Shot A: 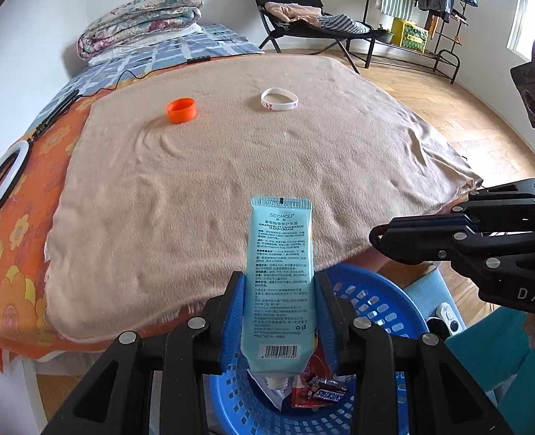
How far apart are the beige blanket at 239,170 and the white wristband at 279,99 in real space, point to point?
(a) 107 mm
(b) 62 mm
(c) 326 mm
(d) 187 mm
d
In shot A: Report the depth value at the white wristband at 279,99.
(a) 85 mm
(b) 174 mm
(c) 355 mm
c
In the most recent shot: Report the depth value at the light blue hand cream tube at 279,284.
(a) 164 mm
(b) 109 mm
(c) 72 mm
b
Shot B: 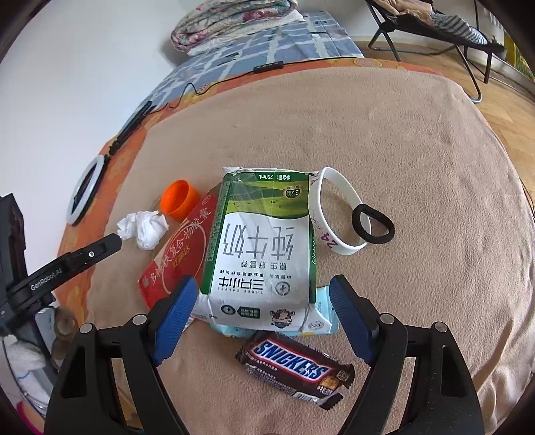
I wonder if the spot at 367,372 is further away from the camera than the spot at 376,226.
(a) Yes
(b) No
b
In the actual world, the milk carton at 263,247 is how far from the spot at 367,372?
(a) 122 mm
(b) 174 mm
a
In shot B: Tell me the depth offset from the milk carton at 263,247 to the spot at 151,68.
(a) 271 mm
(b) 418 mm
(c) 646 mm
c
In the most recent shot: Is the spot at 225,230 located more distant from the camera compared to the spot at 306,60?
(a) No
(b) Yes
a
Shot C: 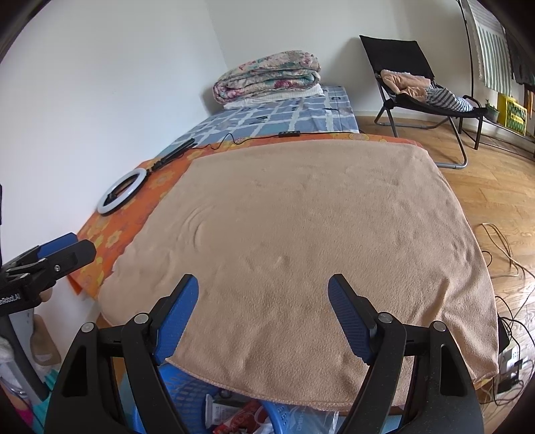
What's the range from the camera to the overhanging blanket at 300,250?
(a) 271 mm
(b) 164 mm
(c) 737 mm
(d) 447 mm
a
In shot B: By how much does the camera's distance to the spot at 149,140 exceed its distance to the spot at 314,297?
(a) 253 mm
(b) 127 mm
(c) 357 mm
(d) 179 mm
a
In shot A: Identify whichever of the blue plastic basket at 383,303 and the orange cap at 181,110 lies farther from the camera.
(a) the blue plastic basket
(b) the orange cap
b
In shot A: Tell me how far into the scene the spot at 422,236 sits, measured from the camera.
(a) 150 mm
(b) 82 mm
a
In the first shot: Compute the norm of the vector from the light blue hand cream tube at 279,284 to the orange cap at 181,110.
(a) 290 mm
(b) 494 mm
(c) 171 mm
a
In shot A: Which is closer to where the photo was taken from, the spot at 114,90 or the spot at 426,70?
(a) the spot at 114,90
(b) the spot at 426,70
a
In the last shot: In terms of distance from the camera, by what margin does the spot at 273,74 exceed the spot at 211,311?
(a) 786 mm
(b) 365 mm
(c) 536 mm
a
